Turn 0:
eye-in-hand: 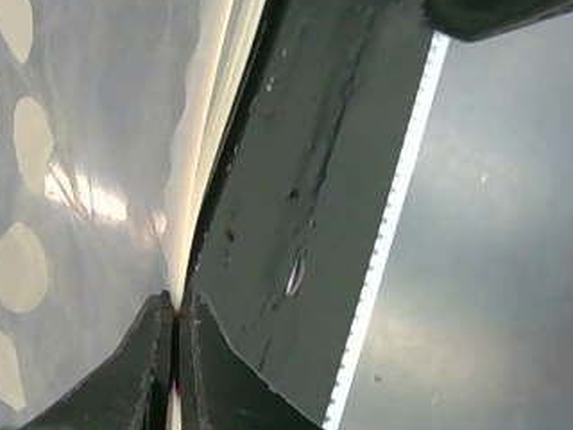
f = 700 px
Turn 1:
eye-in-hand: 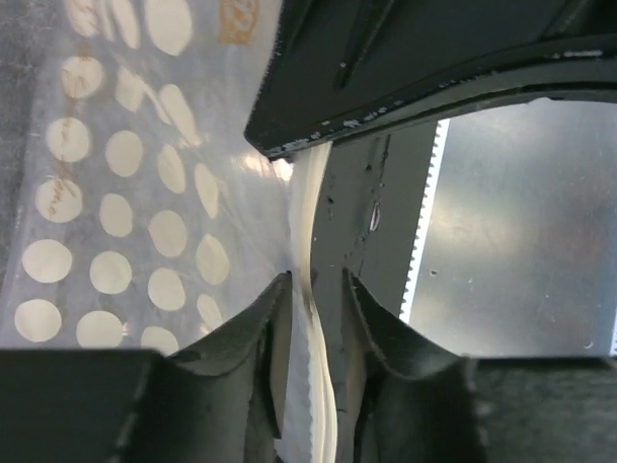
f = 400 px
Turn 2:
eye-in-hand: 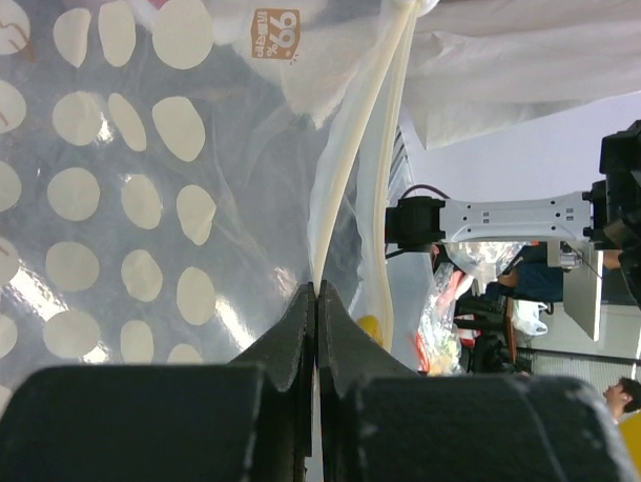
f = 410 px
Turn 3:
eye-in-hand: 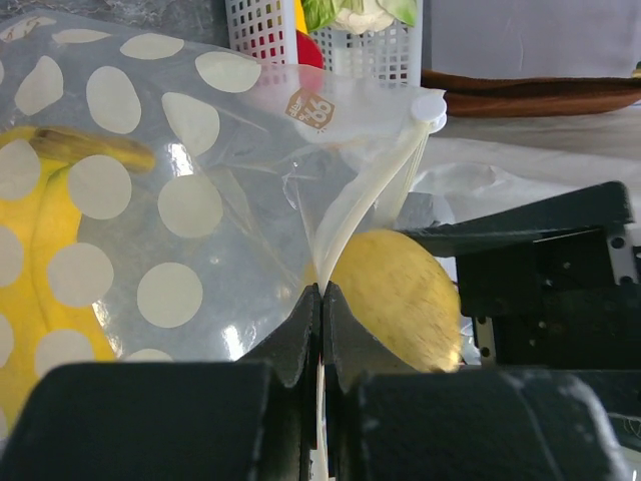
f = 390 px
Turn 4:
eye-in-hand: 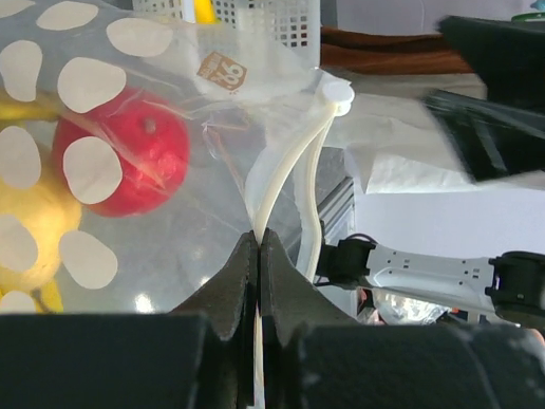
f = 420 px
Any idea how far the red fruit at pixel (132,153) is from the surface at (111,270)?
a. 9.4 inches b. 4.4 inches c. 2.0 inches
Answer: c.
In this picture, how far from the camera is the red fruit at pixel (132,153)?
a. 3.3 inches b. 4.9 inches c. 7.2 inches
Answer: c.
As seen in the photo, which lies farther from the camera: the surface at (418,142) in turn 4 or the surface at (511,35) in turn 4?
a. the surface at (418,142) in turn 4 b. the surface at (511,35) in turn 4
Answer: a.
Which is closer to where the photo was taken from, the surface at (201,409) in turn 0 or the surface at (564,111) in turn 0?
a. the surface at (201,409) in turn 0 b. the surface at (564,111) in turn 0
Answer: a.
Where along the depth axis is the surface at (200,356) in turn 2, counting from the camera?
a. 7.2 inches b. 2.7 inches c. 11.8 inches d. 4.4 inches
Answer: c.
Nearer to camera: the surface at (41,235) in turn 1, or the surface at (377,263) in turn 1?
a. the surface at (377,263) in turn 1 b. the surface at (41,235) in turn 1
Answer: b.
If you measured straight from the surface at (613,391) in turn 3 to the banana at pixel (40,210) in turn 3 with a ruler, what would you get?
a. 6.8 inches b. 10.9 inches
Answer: b.
